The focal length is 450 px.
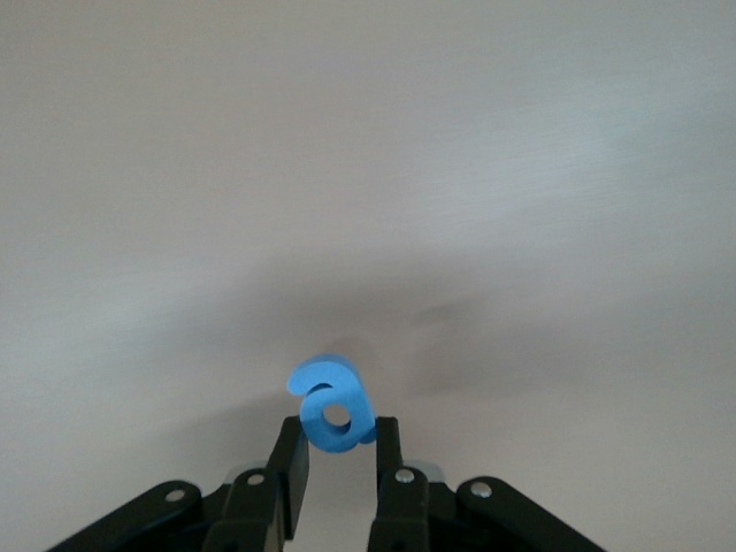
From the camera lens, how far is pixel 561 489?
0.668ft

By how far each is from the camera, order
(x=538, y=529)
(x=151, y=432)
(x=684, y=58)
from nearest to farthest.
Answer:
(x=538, y=529), (x=684, y=58), (x=151, y=432)

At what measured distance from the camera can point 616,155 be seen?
189 mm

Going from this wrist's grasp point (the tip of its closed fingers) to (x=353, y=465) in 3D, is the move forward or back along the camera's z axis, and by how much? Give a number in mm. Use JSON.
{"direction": "forward", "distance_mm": 51}

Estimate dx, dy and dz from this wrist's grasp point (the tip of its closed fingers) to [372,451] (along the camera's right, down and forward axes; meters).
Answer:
(0.011, 0.024, 0.049)

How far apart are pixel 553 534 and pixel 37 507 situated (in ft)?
0.89

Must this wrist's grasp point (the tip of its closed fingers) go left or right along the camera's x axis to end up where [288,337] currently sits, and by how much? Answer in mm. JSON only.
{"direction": "left", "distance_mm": 29}

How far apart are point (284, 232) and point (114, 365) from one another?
113mm

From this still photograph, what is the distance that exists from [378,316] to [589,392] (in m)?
0.10

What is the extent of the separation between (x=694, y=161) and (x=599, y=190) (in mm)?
40

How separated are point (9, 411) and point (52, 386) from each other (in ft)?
0.10

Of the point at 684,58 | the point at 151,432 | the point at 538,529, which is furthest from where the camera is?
the point at 151,432

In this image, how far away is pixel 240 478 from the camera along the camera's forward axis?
117mm

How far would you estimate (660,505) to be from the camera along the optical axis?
199 millimetres

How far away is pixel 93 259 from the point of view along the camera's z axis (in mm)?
221

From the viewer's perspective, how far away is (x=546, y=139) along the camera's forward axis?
192 millimetres

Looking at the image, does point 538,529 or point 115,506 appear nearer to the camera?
point 538,529

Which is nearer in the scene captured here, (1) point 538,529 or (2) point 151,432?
(1) point 538,529

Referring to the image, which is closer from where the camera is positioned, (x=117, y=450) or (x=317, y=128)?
(x=317, y=128)

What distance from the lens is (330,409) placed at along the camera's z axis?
0.671 ft

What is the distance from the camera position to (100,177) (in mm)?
217

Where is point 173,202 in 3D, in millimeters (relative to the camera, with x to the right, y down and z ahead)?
(-96, -36, 214)

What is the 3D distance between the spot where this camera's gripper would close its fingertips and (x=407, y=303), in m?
0.07

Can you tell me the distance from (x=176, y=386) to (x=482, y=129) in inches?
7.53

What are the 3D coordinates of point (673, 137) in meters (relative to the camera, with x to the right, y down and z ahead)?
(0.128, -0.059, 0.186)

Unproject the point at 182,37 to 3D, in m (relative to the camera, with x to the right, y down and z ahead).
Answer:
(-0.088, -0.113, 0.207)

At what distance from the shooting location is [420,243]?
0.663 feet
